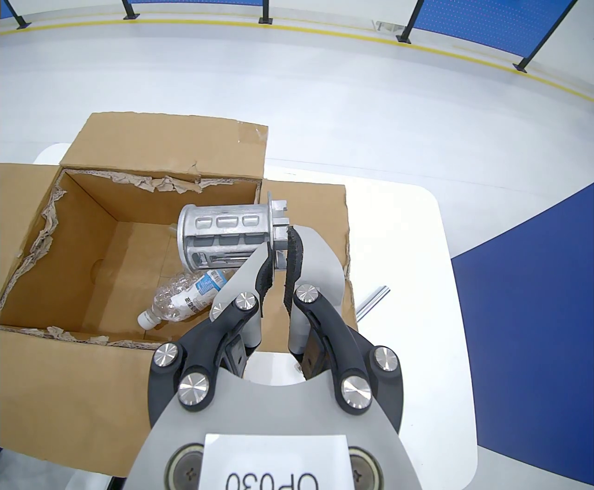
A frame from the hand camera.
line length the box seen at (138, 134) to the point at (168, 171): 3.6 inches
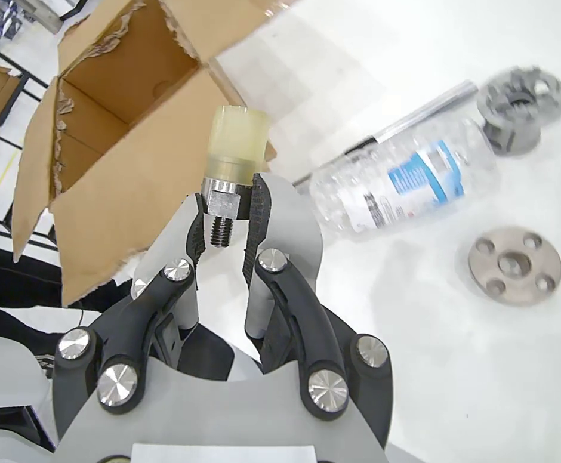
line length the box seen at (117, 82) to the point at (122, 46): 2.8 inches
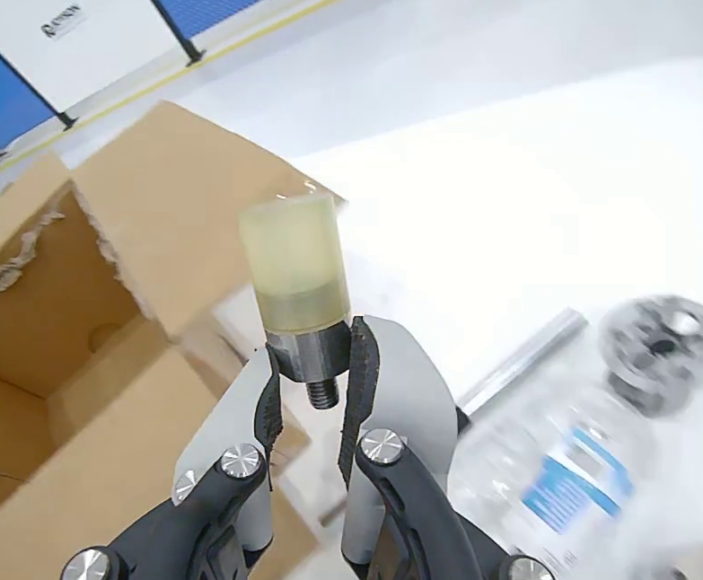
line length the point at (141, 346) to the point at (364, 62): 73.6 inches
